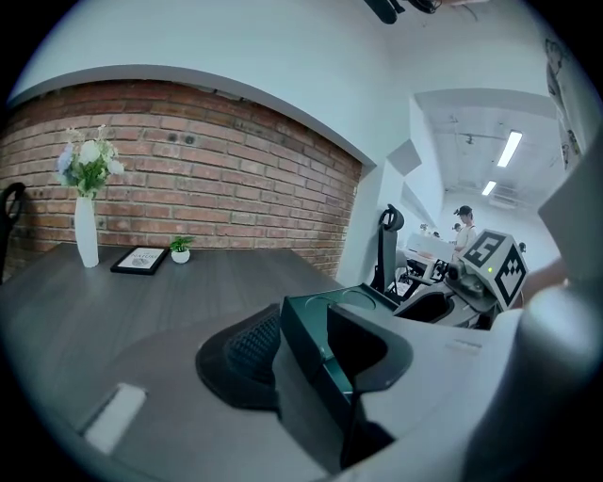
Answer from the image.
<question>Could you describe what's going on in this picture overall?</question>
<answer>A wide, fisheye view shows a dark tabletop against a red brick wall, with a white vase of flowers, a framed card and a little potted plant on it. Dark gripper jaws and a green piece of equipment fill the foreground. On the right, a bright white room holds a person in a cap, a chair and a cube with black-and-white markers.</answer>
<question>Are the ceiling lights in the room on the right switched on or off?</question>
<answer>The ceiling lights are switched on.</answer>
<question>is the spot at (260, 300) more distant from the lens than the spot at (285, 281)</question>
<answer>no</answer>
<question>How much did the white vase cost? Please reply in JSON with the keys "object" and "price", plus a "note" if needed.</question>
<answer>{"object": "white vase", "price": null, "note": "The price can't be told from the photo."}</answer>
<question>How far from the camera would you say the spot at (260, 208) is (centimeters)? Number only.</question>
<answer>64.5</answer>
<question>How far back from the lens is the point at (311, 334) (centimeters)? Number only.</question>
<answer>18.3</answer>
<question>Looking at this photo, what's the depth of the spot at (195, 238) (centimeters)? Number only.</question>
<answer>51.3</answer>
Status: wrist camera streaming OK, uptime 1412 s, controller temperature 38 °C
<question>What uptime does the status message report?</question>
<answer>1412 s</answer>
